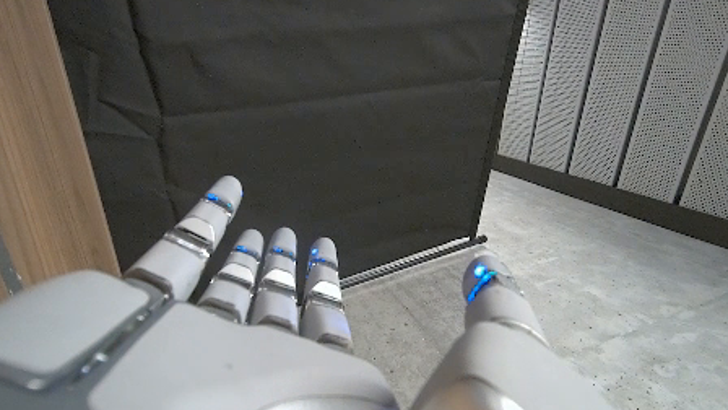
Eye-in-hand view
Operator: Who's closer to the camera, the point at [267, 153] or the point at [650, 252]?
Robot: point at [267, 153]
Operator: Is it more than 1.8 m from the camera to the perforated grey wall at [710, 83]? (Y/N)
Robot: N
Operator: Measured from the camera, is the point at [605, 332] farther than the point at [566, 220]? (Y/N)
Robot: N
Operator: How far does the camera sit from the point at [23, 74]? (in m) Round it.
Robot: 0.29
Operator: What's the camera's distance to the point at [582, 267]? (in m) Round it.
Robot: 1.00
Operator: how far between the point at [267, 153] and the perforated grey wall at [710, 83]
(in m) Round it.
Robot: 1.31
